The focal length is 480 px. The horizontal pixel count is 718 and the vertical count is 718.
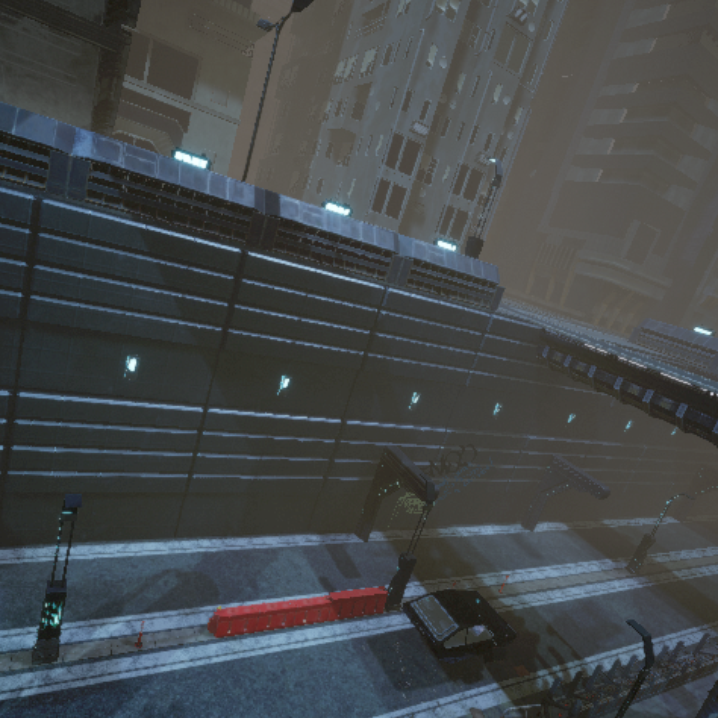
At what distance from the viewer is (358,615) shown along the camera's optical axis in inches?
727

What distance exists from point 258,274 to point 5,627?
1317 centimetres

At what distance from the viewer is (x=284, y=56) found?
70148 mm

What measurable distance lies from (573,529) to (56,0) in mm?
36158

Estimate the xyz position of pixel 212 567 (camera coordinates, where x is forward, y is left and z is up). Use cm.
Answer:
(1856, 571, -810)

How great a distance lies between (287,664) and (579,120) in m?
56.6

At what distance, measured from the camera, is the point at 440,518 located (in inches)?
1049

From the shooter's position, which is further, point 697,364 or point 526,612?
point 697,364

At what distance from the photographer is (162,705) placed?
514 inches

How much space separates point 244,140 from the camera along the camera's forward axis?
72010 millimetres

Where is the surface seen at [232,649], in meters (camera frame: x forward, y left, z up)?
(15.42, 4.11, -9.39)

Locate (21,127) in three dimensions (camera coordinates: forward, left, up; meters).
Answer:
(13.17, 9.32, 6.39)

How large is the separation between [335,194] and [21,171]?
29769mm

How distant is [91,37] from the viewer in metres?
15.3

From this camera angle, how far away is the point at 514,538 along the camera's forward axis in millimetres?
28195

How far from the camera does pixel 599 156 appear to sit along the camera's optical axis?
5012 centimetres

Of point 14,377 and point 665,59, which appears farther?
point 665,59

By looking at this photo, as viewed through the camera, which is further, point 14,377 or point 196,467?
point 196,467

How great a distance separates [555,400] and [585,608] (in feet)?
34.4

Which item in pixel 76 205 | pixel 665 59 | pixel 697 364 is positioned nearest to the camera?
pixel 76 205

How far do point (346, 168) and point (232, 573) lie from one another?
1273 inches

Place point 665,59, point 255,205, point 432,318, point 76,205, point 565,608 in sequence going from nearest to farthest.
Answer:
point 76,205 → point 255,205 → point 432,318 → point 565,608 → point 665,59

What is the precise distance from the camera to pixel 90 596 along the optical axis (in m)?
15.6
